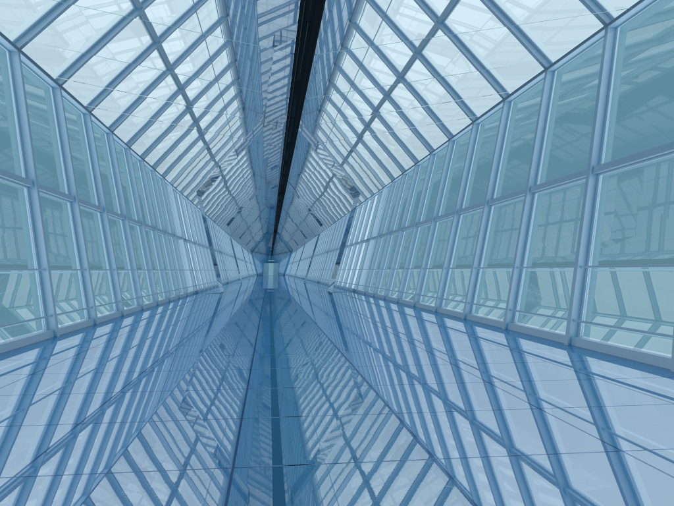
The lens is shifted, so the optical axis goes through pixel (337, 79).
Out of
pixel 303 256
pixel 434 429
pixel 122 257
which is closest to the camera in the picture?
pixel 434 429

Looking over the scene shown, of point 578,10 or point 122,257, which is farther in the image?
point 122,257

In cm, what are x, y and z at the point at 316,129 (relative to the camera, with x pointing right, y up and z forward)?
(-41, -103, 1145)

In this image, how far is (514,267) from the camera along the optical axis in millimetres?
9229

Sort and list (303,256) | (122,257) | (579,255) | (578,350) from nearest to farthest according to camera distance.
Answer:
(578,350), (579,255), (122,257), (303,256)

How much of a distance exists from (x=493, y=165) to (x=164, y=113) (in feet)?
23.3

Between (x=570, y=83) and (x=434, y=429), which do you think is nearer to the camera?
(x=434, y=429)

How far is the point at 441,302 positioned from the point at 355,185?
9.85 metres

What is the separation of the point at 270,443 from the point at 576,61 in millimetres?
44128

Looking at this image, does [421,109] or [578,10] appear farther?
[421,109]

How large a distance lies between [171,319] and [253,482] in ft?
30.5

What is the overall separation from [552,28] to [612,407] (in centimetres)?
543

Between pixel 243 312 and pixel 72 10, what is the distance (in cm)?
832

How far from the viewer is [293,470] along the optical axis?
267cm

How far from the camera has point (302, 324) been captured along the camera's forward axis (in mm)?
9846

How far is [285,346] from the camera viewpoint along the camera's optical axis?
6977 millimetres

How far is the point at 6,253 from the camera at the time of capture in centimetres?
2625

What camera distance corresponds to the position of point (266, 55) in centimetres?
744

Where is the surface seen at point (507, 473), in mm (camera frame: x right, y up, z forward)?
(800, -1851, 2619)

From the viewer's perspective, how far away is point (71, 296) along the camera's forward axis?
23.1 meters

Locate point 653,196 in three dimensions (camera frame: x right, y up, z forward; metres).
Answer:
(22.30, -8.21, 39.21)

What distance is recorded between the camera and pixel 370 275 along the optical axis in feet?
73.3

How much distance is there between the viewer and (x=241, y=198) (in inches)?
952
